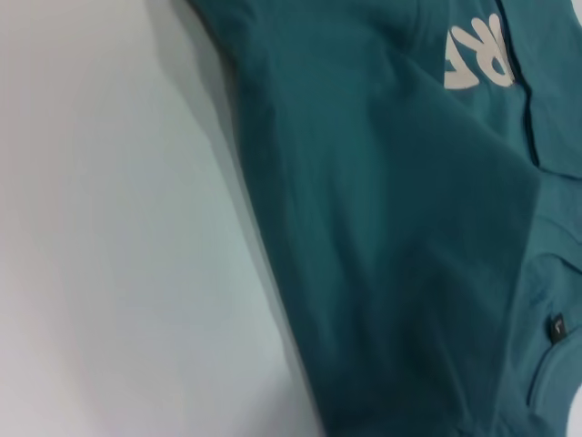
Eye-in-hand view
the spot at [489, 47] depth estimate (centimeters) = 36.9
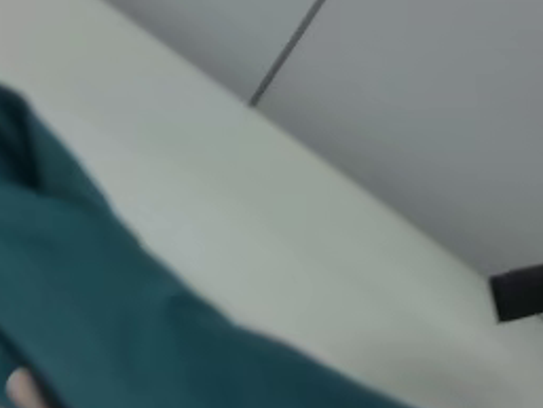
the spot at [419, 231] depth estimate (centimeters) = 84.4
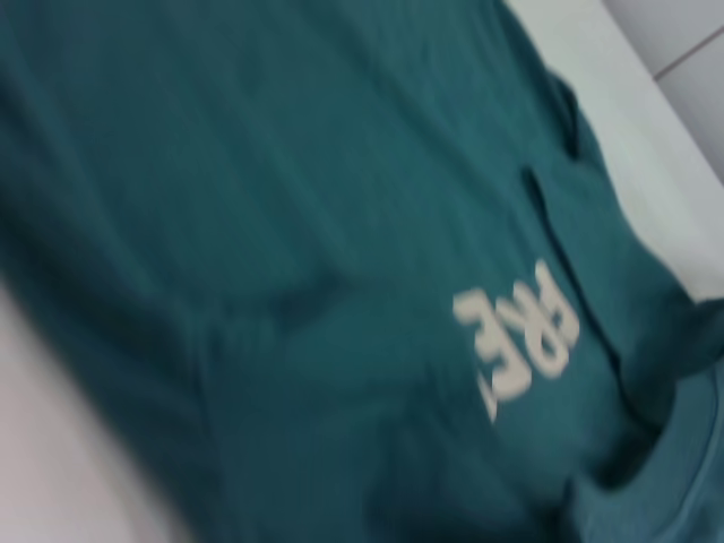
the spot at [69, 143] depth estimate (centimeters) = 24.4
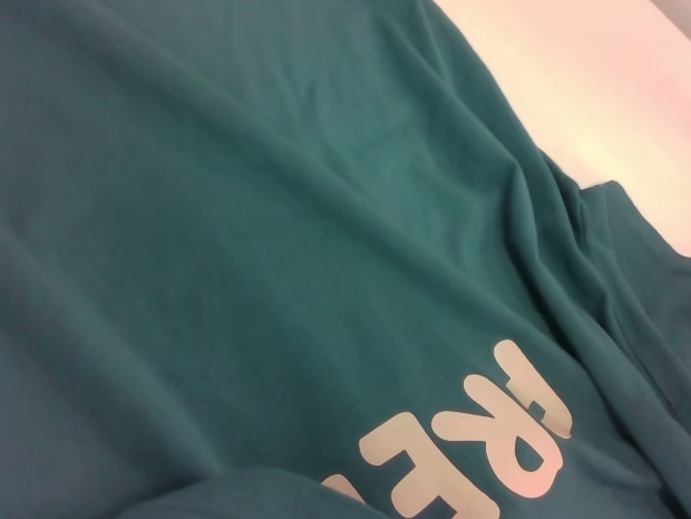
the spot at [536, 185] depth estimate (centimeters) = 36.8
